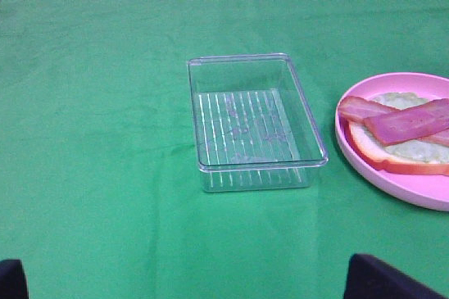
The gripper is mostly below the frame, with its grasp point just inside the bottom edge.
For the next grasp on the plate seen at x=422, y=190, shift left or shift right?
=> Looks like right.
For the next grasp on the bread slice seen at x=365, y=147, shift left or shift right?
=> Looks like right.
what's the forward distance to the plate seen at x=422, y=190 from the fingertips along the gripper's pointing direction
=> Roughly 30.1 cm.
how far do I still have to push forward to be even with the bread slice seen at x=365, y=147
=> I'd say 33.5 cm.
